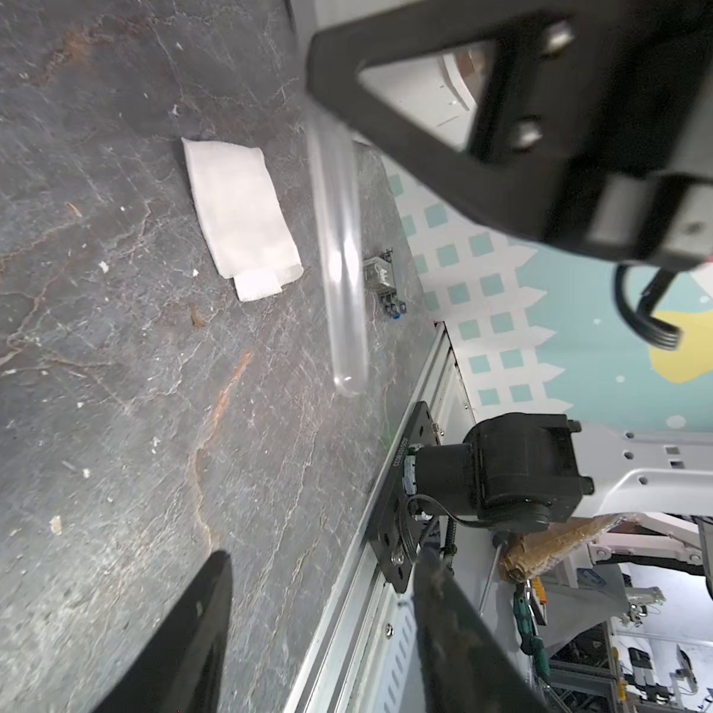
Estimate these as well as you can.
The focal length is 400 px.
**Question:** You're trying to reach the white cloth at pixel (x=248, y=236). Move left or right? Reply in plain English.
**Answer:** Hmm, left.

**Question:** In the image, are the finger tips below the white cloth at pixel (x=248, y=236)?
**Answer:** Yes.

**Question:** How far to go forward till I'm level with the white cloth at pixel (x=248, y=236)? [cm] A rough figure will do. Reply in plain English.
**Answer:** I'd say 19 centimetres.

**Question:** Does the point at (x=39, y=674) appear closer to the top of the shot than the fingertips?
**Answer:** No.

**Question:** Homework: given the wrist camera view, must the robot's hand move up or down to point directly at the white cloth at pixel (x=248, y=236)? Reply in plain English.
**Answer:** Head up to aim at the white cloth at pixel (x=248, y=236).

